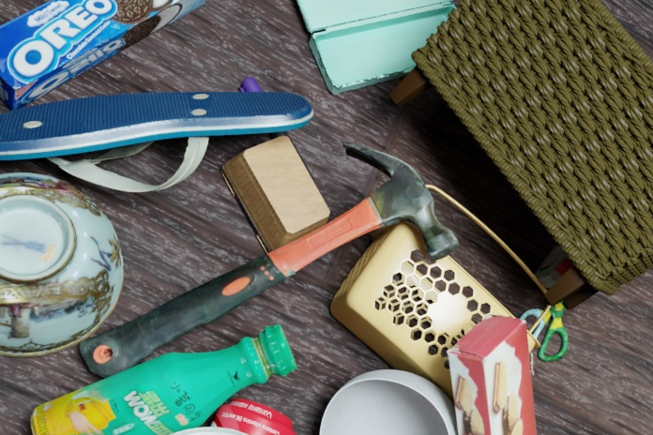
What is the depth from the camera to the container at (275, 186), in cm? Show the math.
Opposite edges: (248, 148), (298, 238)
Real size parallel to the image plane ≈ 9.9 cm
Apparent size = √((298 - 248)² + (238 - 148)²) = 103 px
Focal length ≈ 860 px
Distance from the camera = focal length · real size / apparent size = 860 · 9.9 / 103 = 82.7 cm
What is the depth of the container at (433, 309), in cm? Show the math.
Opposite edges: (331, 299), (451, 394)
Real size parallel to the image plane ≈ 15.1 cm
Apparent size = √((451 - 331)² + (394 - 299)²) = 153 px
Distance from the camera = focal length · real size / apparent size = 860 · 15.1 / 153 = 84.9 cm
